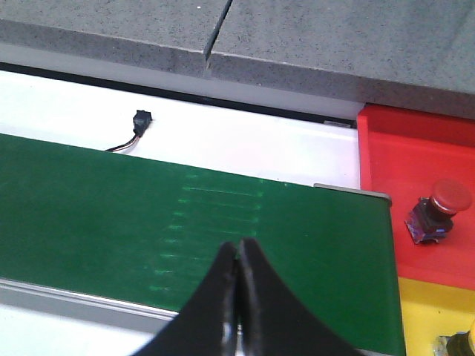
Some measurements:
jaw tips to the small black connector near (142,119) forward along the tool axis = 39.9 centimeters
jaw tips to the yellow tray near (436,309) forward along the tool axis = 19.9 centimeters
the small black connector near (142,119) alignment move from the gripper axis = 13.3 centimeters to the left, 4.1 centimeters down
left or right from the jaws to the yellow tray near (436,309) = Right
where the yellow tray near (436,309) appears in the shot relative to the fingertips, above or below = Below
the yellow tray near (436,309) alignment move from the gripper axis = 19.6 centimeters to the right, 18.9 centimeters down
